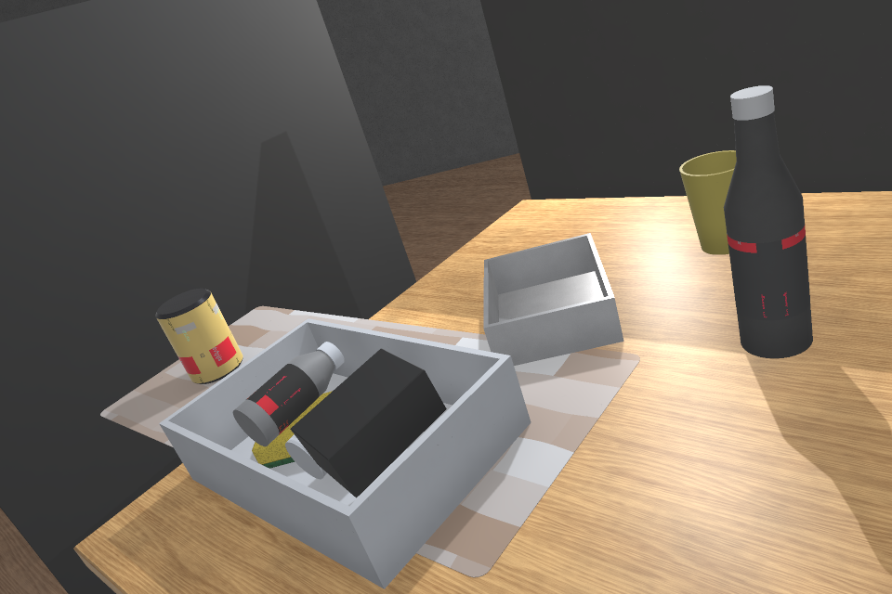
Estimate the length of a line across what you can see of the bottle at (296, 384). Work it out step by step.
True size: about 12.3 cm
Opposite edges: (245, 432), (336, 348)
Apparent size = sqrt((336 - 245)^2 + (432 - 348)^2) = 124 px
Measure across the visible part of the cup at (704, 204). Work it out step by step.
True size: about 11.0 cm
Opposite edges: (701, 246), (708, 153)
Apparent size = sqrt((708 - 701)^2 + (246 - 153)^2) = 93 px
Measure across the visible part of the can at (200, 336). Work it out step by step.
True size: about 7.1 cm
Opposite edges: (175, 349), (226, 323)
Apparent size = sqrt((226 - 175)^2 + (349 - 323)^2) = 57 px
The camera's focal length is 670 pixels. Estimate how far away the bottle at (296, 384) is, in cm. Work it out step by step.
Distance from the camera = focal length * true size / apparent size = 670 * 12.3 / 124 = 66.5 cm
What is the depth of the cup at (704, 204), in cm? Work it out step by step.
Distance from the camera = focal length * true size / apparent size = 670 * 11.0 / 93 = 79.2 cm
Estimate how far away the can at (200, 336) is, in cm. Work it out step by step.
Distance from the camera = focal length * true size / apparent size = 670 * 7.1 / 57 = 83.5 cm
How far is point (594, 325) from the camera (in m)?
0.679
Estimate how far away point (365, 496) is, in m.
0.476
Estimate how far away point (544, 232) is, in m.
1.002
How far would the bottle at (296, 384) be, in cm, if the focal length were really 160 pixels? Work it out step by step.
Distance from the camera = focal length * true size / apparent size = 160 * 12.3 / 124 = 15.9 cm
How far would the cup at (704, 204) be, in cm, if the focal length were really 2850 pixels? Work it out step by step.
Distance from the camera = focal length * true size / apparent size = 2850 * 11.0 / 93 = 337.1 cm
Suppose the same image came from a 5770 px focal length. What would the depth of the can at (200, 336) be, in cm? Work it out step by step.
Distance from the camera = focal length * true size / apparent size = 5770 * 7.1 / 57 = 718.7 cm
